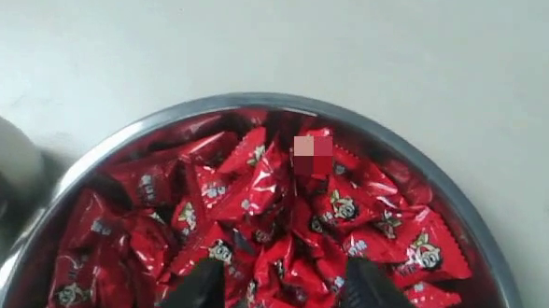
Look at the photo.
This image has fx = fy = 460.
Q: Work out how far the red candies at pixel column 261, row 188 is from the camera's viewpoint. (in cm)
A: 20.8
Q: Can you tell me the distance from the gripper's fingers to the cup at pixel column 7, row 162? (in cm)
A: 16.0
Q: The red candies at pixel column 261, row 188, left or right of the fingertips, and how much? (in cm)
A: 1.0 to the left
